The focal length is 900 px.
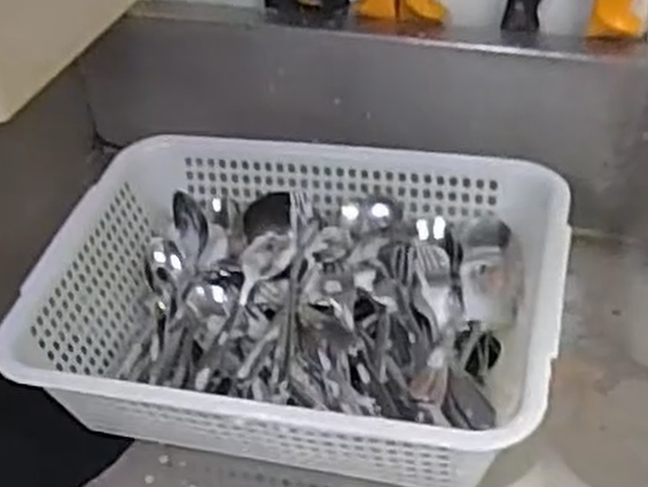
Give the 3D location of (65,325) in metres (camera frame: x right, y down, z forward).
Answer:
(-0.212, 0.067, 0.719)

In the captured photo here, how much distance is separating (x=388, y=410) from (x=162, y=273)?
23.8 cm

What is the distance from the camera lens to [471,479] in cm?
65.2

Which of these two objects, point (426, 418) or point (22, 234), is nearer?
point (426, 418)

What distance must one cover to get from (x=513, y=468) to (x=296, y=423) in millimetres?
170

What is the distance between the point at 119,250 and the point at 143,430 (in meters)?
0.19

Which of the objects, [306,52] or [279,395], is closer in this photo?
[279,395]

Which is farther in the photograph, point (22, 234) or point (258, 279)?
point (22, 234)

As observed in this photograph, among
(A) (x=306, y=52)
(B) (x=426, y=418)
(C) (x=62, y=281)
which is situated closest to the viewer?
(B) (x=426, y=418)

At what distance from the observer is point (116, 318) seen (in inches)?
30.65

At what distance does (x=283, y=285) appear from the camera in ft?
2.40

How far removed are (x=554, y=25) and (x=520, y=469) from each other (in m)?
0.38

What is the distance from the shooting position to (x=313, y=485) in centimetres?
68.0

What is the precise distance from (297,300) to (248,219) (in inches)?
5.33

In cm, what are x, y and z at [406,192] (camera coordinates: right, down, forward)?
(7.1, -4.4, 80.2)

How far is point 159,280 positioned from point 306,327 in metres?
0.14

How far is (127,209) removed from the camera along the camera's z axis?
0.82 meters

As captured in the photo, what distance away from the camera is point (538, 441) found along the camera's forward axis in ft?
2.22

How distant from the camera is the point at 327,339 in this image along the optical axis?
693 millimetres

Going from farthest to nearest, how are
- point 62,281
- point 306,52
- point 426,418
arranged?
point 306,52, point 62,281, point 426,418

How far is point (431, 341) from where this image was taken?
68.6 centimetres

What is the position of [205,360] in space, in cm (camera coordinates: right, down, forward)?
(-9.6, 9.4, 71.4)

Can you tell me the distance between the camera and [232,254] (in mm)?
764
